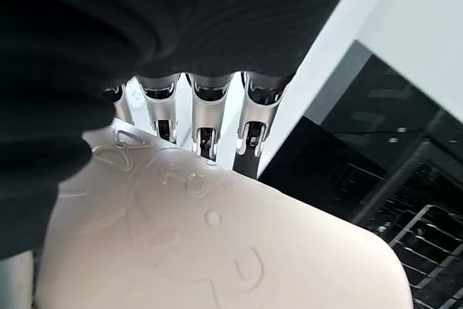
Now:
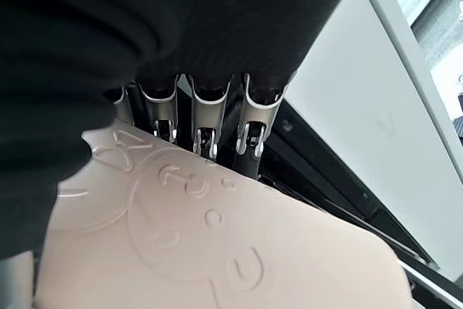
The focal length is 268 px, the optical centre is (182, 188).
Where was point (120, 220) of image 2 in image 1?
moved
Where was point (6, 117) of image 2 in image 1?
on the gripper
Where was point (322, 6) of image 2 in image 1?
on the gripper
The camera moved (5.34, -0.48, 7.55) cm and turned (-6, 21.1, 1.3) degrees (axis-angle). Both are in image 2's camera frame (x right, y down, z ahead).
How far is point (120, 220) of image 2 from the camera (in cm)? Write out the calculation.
In image 1: it moved, so can't triangulate
Depth by eye ~ 9.0 cm
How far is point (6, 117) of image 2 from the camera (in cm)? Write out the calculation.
In image 1: it moves with the camera, so can't triangulate
Depth by eye ~ 4.7 cm
